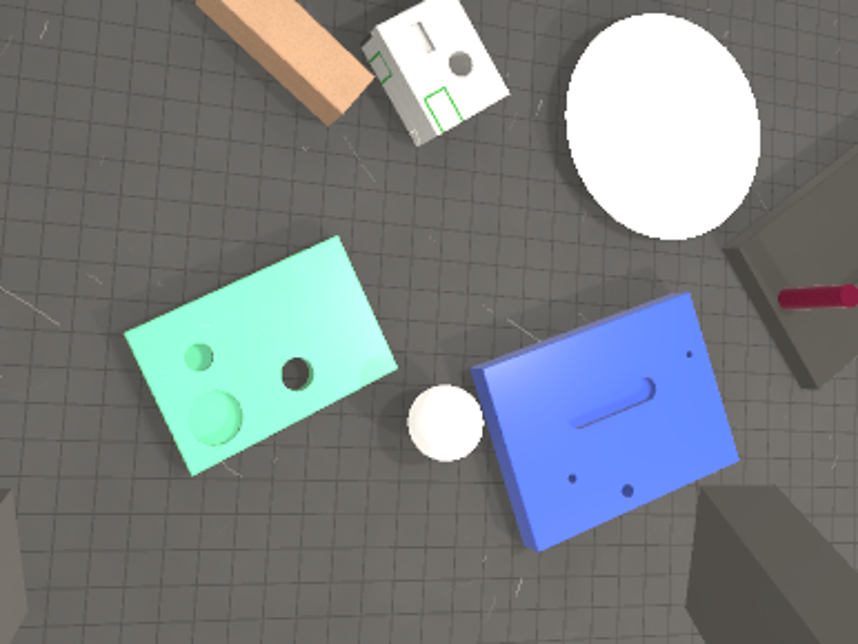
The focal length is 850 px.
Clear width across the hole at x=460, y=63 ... 16 mm
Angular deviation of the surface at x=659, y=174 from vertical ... 90 degrees
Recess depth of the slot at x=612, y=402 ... 5 mm
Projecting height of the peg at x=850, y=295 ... 50 mm
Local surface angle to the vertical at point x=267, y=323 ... 90 degrees
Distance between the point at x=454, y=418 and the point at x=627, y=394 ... 135 mm
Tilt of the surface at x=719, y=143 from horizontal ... 26 degrees
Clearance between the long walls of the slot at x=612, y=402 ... 15 mm
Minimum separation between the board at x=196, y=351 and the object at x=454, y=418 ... 20 mm
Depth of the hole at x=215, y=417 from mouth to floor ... 5 mm
